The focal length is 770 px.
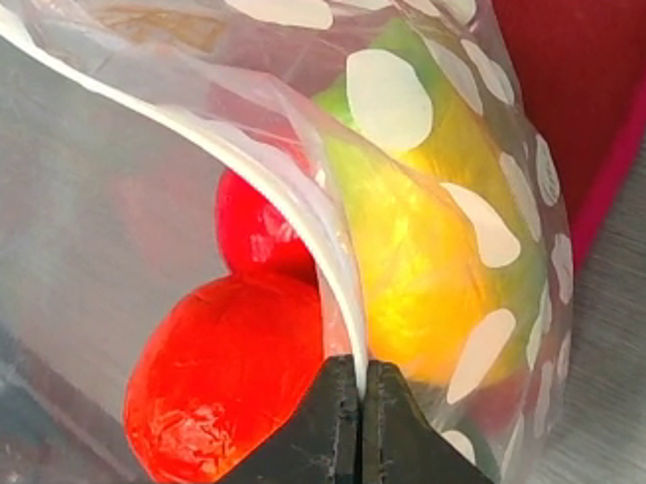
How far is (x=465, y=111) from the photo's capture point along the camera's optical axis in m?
0.198

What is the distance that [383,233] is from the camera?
155mm

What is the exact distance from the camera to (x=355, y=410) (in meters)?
0.111

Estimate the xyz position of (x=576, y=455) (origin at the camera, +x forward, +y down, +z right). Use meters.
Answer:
(0.341, 0.098, 0.116)

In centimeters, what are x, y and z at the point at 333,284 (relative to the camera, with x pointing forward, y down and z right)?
(12.6, 0.7, 0.2)

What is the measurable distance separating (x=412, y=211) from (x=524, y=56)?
0.193 meters

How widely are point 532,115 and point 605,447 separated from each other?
15.1cm

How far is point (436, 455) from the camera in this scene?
0.092 meters

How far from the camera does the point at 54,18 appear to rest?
139 mm

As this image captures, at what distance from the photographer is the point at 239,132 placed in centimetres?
13.7

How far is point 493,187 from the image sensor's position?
0.616 ft

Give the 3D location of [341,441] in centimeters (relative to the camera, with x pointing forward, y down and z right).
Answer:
(9.8, 2.6, 0.2)

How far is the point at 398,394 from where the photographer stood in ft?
0.385

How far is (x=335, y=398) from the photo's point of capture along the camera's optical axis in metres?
0.116
